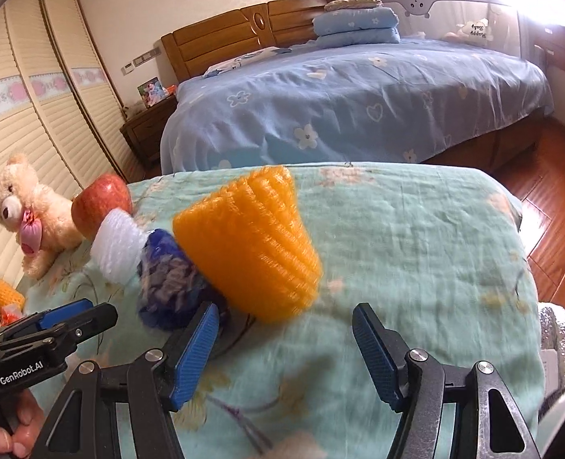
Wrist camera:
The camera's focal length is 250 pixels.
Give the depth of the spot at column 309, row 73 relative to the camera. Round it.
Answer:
16 in
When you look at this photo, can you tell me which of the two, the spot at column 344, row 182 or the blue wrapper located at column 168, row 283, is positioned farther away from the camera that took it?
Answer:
the spot at column 344, row 182
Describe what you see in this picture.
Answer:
A black gripper with blue pads reaches over a cloth-covered surface holding several colorful items, with a neatly made bed in the background.
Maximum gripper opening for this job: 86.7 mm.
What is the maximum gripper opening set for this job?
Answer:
The maximum gripper opening is set to 86.7 mm.
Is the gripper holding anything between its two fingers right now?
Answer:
No, there is nothing clasped between the two fingers.
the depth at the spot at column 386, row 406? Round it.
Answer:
3 in
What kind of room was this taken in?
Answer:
A bedroom
